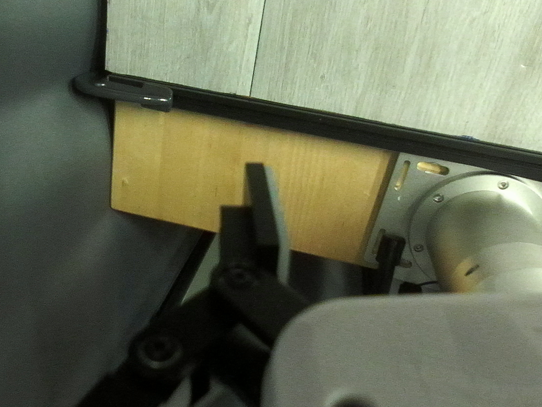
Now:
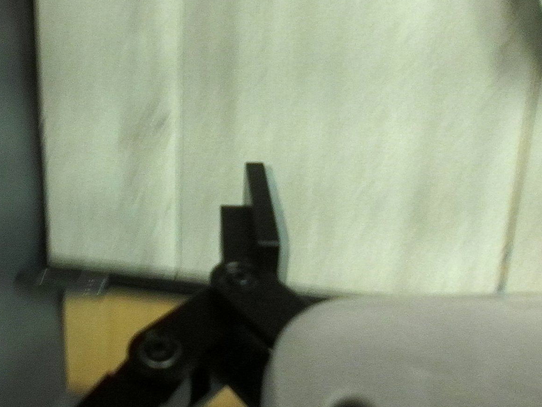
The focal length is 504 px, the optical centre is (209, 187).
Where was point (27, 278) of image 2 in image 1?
[79, 86]
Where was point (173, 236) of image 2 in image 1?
[249, 55]
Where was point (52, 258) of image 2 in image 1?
[107, 70]
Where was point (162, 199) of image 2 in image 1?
[245, 9]
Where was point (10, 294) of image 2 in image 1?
[66, 98]
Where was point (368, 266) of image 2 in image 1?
[461, 104]
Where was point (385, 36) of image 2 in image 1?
out of view
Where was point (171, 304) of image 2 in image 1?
[235, 131]
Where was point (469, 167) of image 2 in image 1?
out of view
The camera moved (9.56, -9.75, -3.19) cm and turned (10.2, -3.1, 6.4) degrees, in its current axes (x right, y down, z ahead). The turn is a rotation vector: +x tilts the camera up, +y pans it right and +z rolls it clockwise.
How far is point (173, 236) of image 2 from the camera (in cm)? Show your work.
In image 1: (249, 55)
Lens distortion: small
Corrected for the turn = (249, 55) rotated by (-10.2, 3.1, -6.4) degrees = (265, 142)
Disparity in y = 142 - 236 = -94 px
Pixels from centre = 142 - 187 = -45 px
Depth = (focal length * move down - pixels from centre * move ahead) / disparity = (504 * (-9.75) - (-45) * (-3.19)) / (-94) = (-4914 - 143.55) / (-94) = -5057.55 / (-94) = 53.8 cm
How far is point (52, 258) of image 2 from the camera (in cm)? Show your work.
In image 1: (107, 70)
Lens distortion: small
Corrected for the turn = (107, 70) rotated by (-10.2, 3.1, -6.4) degrees = (130, 172)
Disparity in y = 172 - 258 = -86 px
Pixels from centre = 172 - 187 = -15 px
Depth = (focal length * move down - pixels from centre * move ahead) / disparity = (504 * (-9.75) - (-15) * (-3.19)) / (-86) = (-4914 - 47.85) / (-86) = -4961.85 / (-86) = 57.7 cm
